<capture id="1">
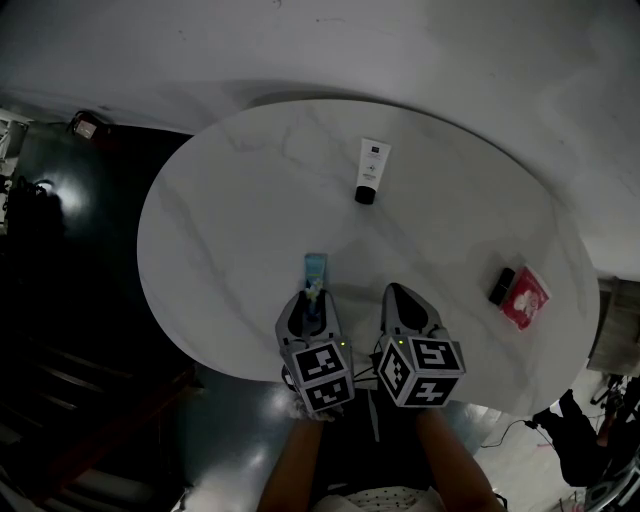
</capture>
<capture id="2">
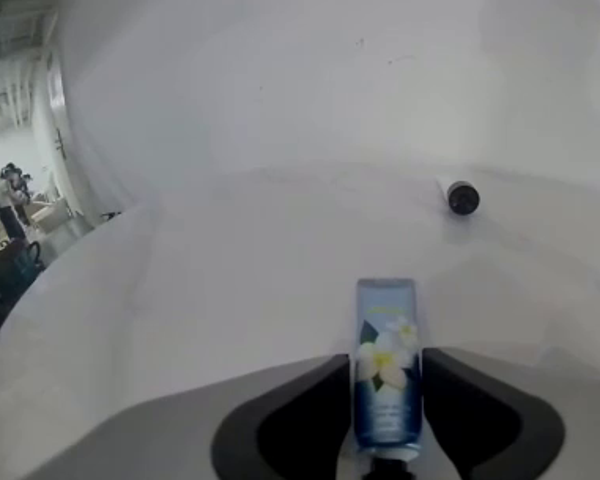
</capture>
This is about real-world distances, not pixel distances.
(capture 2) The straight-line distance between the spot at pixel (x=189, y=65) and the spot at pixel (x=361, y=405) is 30.3 in.
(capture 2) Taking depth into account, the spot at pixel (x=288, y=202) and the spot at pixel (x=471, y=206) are 7.9 in apart.
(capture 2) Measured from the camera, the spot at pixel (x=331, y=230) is 8.5 in away.
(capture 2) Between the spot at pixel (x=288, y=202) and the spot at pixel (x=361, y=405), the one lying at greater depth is the spot at pixel (x=288, y=202).
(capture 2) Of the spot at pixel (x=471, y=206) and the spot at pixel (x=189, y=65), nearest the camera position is the spot at pixel (x=471, y=206).
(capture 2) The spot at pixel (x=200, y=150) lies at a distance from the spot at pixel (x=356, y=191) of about 22.0 in.
